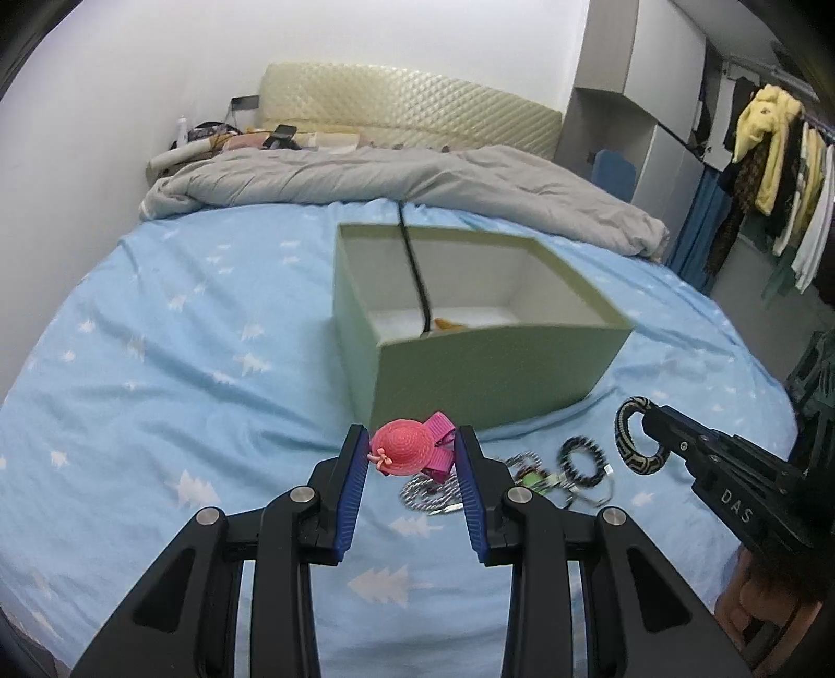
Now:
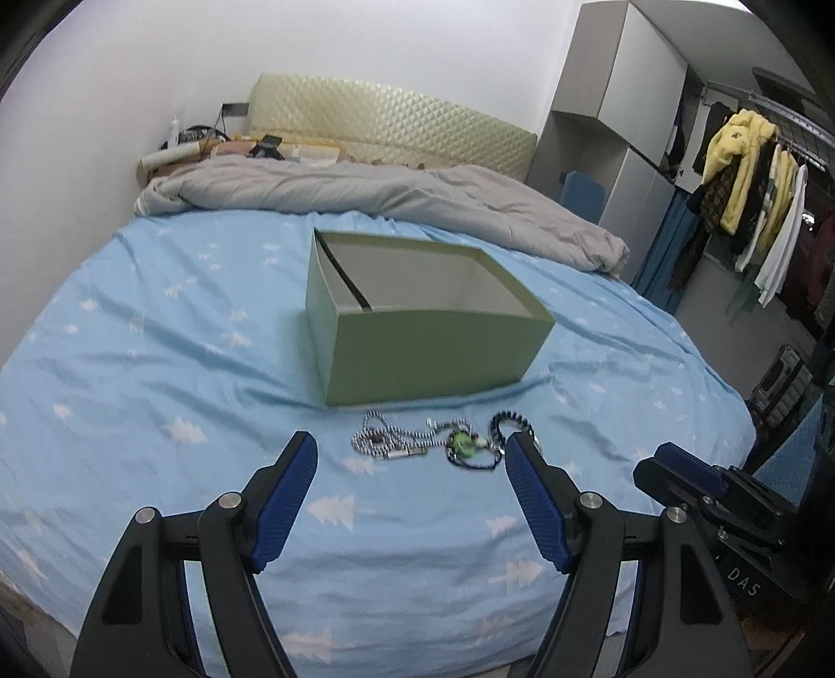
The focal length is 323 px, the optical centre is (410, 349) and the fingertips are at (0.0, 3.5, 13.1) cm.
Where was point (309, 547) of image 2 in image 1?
[355, 635]
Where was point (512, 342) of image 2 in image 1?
[585, 355]
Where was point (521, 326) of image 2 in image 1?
[597, 337]
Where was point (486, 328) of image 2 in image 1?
[562, 345]
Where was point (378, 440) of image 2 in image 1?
[432, 490]
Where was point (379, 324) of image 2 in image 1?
[431, 348]
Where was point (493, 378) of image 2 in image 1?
[561, 397]
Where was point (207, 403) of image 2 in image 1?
[216, 452]
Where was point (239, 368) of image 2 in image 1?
[255, 402]
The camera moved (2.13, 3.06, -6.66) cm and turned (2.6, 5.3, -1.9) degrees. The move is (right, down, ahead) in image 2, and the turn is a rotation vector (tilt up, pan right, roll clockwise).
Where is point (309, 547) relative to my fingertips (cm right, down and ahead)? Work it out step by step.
Same point in image 1: (355, 635)
Lens distortion: too large to triangulate
Depth by eye ≈ 18.6 cm
Right of the camera ≈ -7.1 cm
Down from the camera ≈ 13.8 cm
From the fingertips = (right, down, depth) - fingertips = (-7.1, 13.8, 18.6) - (0.0, 3.5, 13.1) = (-7.1, 10.3, 5.5) cm
Between the fingers? no
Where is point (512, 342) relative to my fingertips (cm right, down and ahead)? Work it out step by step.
Same point in image 1: (585, 355)
Lens distortion: too large to triangulate
Depth by eye ≈ 32.9 cm
Right of the camera ≈ 10.7 cm
Down from the camera ≈ -0.8 cm
From the fingertips = (right, down, depth) - fingertips = (10.7, -0.8, 32.9) - (0.0, 3.5, 13.1) = (10.7, -4.3, 19.8) cm
Between the fingers? no
